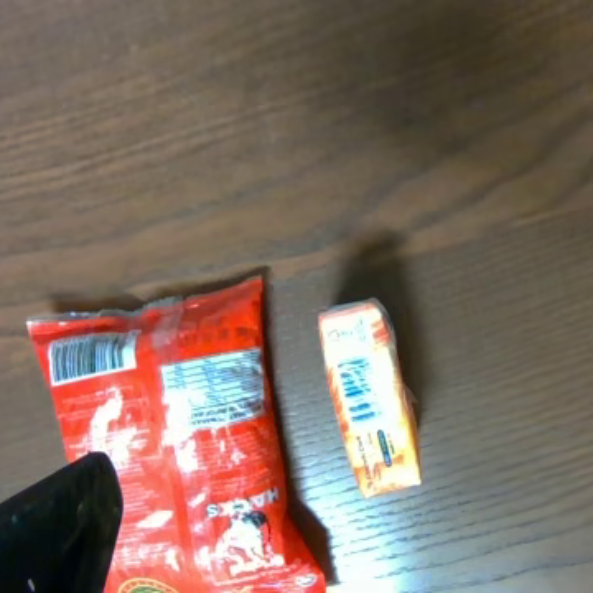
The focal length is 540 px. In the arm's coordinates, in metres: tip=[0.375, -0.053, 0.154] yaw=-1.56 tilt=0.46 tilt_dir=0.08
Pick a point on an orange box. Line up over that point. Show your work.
Orange box: pixel (366, 386)
Where the gripper would land: (385, 393)
Offset right in the image ≈ -0.008 m
Offset up in the image ≈ 0.003 m
Image right, in the arm's axes = (cos(yaw), sin(yaw)) = (cos(-1.56), sin(-1.56)) = (0.011, -1.000)
Image up, in the arm's axes = (-sin(yaw), cos(yaw)) = (1.000, 0.011)
Move = offset right × image right + offset up × image up = -0.008 × (0.011, -1.000) + 0.003 × (1.000, 0.011) = (0.003, 0.008) m
New position = tip + move = (0.375, -0.053) + (0.003, 0.008) = (0.378, -0.045) m
Length of the move = √(0.003² + 0.008²) = 0.009 m
Lined up to begin with (within 0.02 m)? 0.009 < 0.02, so yes
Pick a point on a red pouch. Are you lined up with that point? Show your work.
Red pouch: pixel (154, 371)
Where the gripper would land: (385, 393)
Offset right in the image ≈ -0.102 m
Offset up in the image ≈ 0.005 m
Image right, in the arm's axes = (cos(yaw), sin(yaw)) = (cos(-1.56), sin(-1.56)) = (0.011, -1.000)
Image up, in the arm's axes = (-sin(yaw), cos(yaw)) = (1.000, 0.011)
Move = offset right × image right + offset up × image up = -0.102 × (0.011, -1.000) + 0.005 × (1.000, 0.011) = (0.004, 0.102) m
New position = tip + move = (0.375, -0.053) + (0.004, 0.102) = (0.379, 0.049) m
Length of the move = √(0.004² + 0.102²) = 0.102 m
Lined up (within 0.02 m)? 0.102 ≥ 0.02, so no
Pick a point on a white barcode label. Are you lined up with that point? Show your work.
White barcode label: pixel (94, 354)
Where the gripper would land: (385, 393)
Offset right in the image ≈ -0.129 m
Offset up in the image ≈ 0.011 m
Image right, in the arm's axes = (cos(yaw), sin(yaw)) = (cos(-1.56), sin(-1.56)) = (0.011, -1.000)
Image up, in the arm's axes = (-sin(yaw), cos(yaw)) = (1.000, 0.011)
Move = offset right × image right + offset up × image up = -0.129 × (0.011, -1.000) + 0.011 × (1.000, 0.011) = (0.010, 0.129) m
New position = tip + move = (0.375, -0.053) + (0.010, 0.129) = (0.385, 0.076) m
Length of the move = √(0.010² + 0.129²) = 0.129 m
Lined up (within 0.02 m)? 0.129 ≥ 0.02, so no
